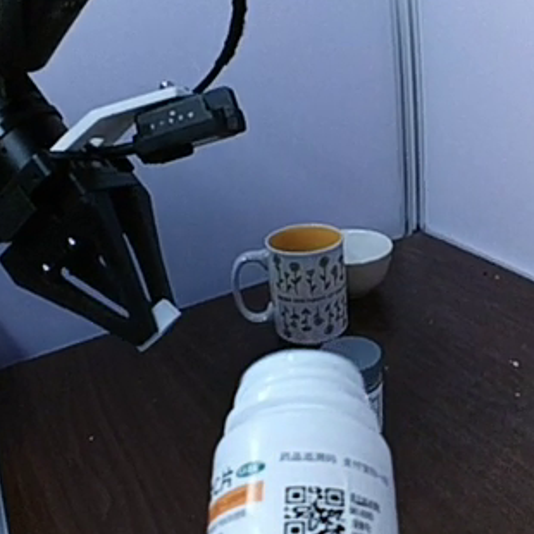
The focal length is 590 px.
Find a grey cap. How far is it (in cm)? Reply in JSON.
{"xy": [364, 347], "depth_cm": 46.5}
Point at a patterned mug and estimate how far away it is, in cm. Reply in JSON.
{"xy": [304, 255], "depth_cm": 61.5}
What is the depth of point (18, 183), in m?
0.26
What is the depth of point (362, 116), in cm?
89.5
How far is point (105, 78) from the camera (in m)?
0.68
